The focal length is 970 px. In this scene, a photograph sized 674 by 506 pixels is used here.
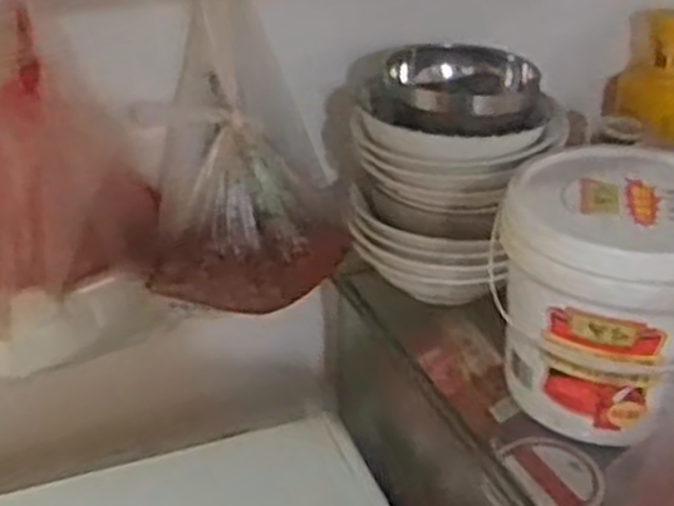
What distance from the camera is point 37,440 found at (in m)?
0.933

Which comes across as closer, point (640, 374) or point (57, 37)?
point (640, 374)

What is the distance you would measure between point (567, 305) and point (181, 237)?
0.345 m

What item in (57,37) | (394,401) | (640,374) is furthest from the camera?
(394,401)

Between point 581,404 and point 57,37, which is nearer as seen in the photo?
point 581,404

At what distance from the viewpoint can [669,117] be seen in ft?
3.223

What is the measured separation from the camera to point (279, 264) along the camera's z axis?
86.0 centimetres

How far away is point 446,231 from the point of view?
82.2cm

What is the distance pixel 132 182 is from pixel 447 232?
27.7 centimetres

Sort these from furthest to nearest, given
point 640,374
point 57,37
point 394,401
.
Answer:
1. point 394,401
2. point 57,37
3. point 640,374

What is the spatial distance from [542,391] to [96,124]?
42.9 centimetres

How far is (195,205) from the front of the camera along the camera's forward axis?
844 mm

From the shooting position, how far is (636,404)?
2.335 ft

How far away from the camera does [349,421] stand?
100.0cm

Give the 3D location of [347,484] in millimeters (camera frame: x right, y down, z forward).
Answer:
(10, 208, 865)

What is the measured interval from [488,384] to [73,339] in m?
0.371

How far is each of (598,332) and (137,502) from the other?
43.7cm

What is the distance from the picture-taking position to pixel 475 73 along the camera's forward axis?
848mm

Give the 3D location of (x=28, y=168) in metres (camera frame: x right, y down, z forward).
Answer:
(-0.240, -0.065, 0.777)

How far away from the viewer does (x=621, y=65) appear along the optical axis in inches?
38.51

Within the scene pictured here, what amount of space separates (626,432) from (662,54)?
0.425 metres

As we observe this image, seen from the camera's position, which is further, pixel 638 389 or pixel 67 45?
pixel 67 45

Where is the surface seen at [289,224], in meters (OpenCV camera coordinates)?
(-0.041, -0.025, 0.855)
